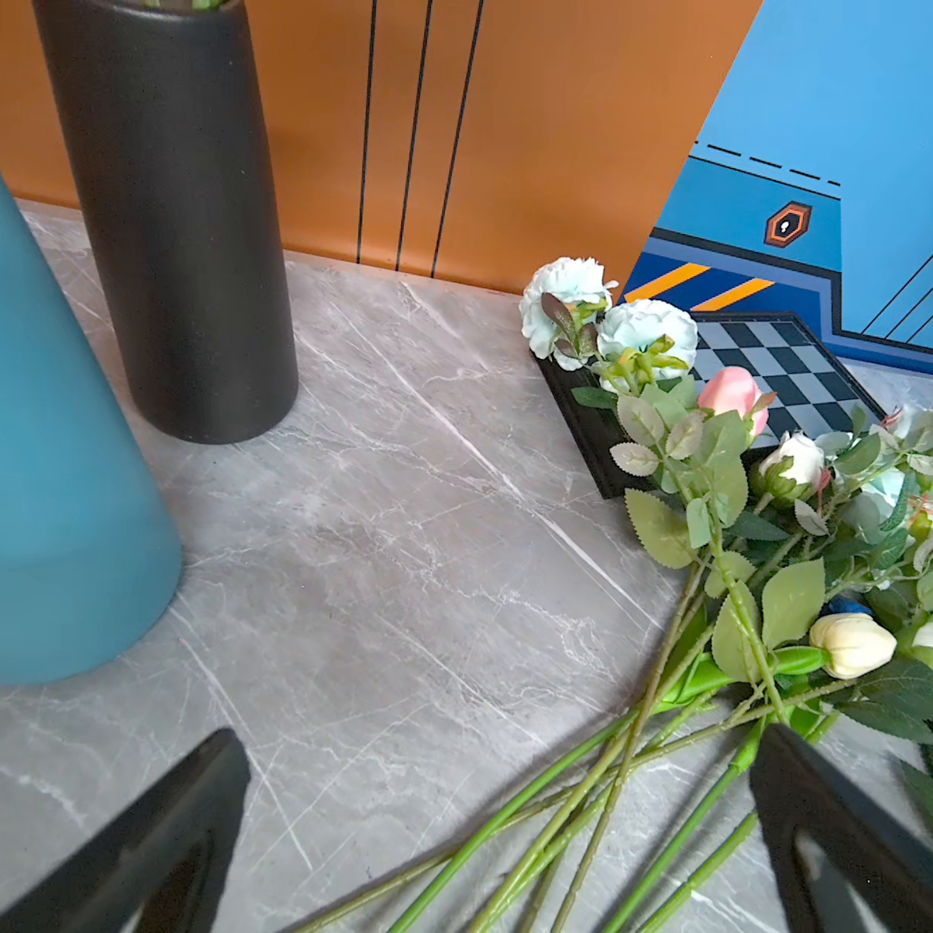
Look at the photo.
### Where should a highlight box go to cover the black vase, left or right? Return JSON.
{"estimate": "left"}

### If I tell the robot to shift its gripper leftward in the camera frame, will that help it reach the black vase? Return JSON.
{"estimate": "yes"}

